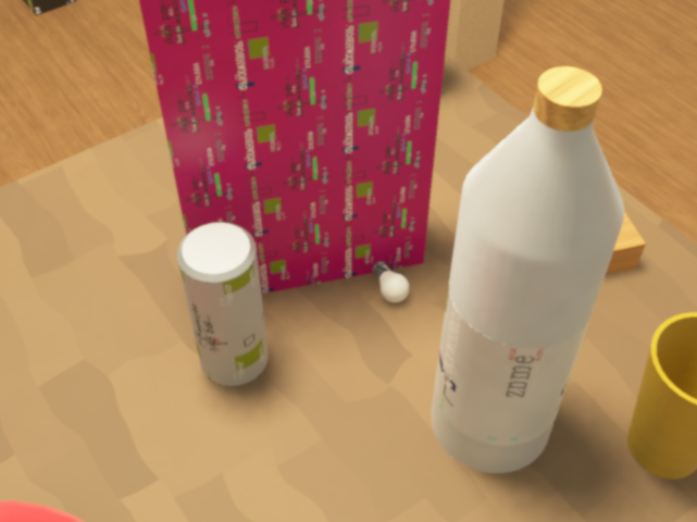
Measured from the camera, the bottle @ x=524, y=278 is 470mm away.
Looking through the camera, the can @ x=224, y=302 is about 596mm away.
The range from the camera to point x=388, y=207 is 694mm.
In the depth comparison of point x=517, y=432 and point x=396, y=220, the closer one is point x=517, y=432.
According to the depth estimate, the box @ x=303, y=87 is 585mm from the camera.
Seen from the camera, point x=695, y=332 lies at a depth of 596mm.
